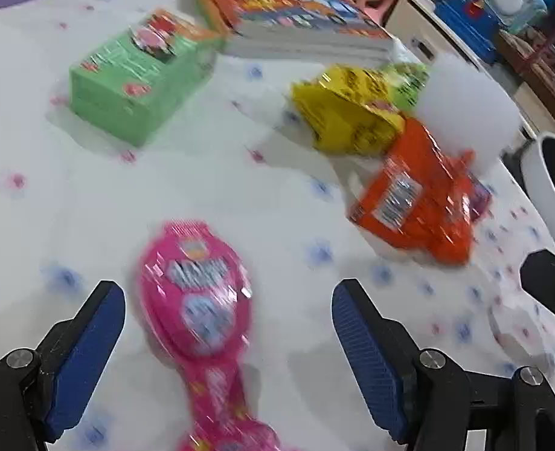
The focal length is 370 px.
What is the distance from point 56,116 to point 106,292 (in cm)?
12.3

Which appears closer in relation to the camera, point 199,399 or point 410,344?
point 410,344

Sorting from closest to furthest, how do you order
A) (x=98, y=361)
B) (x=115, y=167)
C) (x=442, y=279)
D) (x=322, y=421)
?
(x=98, y=361)
(x=322, y=421)
(x=115, y=167)
(x=442, y=279)

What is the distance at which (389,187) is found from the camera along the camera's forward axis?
200mm

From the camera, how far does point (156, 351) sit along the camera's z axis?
13.3cm

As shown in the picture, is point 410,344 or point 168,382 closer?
point 410,344

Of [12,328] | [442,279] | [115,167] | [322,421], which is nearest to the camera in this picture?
[12,328]

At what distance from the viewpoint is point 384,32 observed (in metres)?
0.303

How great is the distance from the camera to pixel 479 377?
0.254 feet

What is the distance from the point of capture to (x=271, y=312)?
0.159 m

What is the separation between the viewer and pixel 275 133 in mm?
218

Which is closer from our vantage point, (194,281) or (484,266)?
(194,281)

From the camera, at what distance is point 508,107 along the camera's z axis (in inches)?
8.20

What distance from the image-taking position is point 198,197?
0.577 ft

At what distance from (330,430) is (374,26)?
0.318m

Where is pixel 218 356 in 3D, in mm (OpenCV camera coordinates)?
(-21, 49, 131)

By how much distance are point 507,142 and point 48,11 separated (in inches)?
13.84

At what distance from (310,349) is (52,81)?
7.97 inches

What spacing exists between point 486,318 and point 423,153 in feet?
0.360

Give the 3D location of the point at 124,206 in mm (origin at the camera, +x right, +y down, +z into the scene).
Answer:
(-69, -8, 159)

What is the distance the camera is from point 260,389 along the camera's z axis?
5.49 inches

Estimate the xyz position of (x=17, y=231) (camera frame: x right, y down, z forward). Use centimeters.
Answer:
(-11.1, 0.5, 13.3)

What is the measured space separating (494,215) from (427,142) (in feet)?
0.396
